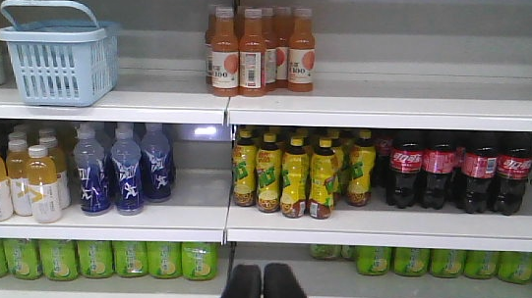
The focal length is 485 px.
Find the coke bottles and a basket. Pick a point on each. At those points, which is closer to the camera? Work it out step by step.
Coke bottles: at (459, 170), depth ≈ 127.9 cm
Basket: at (59, 52), depth ≈ 97.7 cm
Compare the depths: 97.7 < 127.9
Closer: basket
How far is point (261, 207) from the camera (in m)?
1.259
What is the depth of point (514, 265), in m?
1.388
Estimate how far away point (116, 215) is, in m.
1.234
